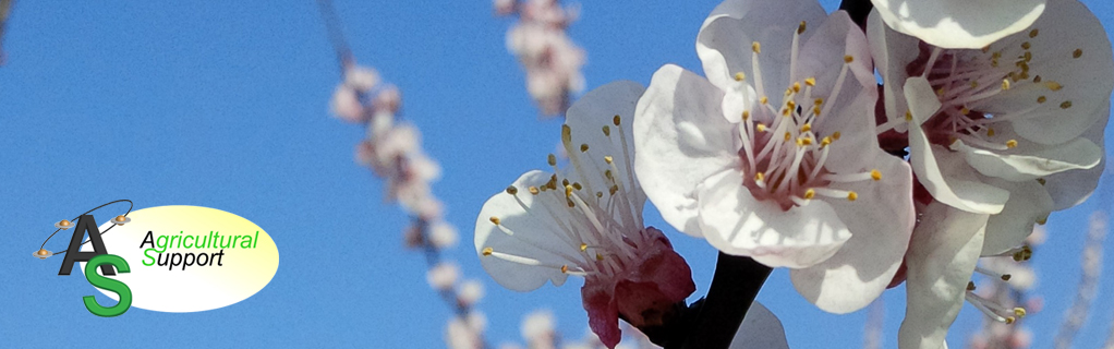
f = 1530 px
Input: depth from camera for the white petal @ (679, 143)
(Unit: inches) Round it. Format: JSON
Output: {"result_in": 6}
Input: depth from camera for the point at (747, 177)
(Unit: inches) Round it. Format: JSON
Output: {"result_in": 6}
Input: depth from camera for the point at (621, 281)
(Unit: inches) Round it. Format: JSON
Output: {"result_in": 6}
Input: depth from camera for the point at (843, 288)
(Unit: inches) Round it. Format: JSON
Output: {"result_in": 6}
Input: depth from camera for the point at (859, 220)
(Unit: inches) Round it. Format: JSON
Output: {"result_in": 6}
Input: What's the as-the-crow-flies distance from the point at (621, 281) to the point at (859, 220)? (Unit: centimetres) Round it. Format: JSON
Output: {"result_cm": 3}
